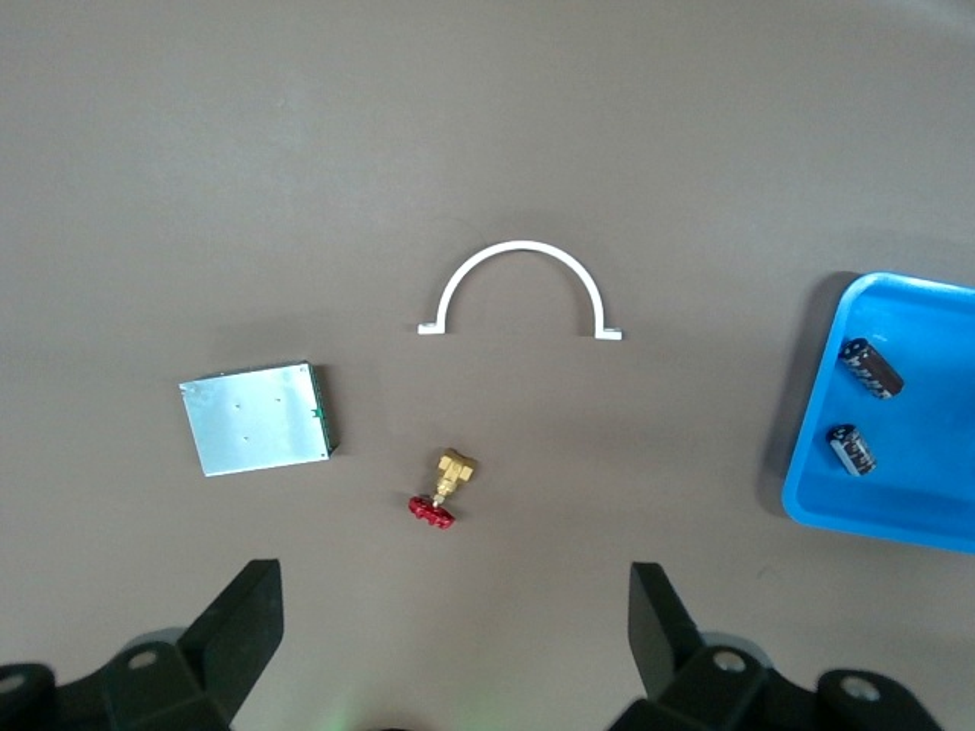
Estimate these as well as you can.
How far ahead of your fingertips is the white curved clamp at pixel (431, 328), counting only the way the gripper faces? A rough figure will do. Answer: 42 centimetres ahead.
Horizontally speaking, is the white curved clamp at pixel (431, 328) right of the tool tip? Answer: No
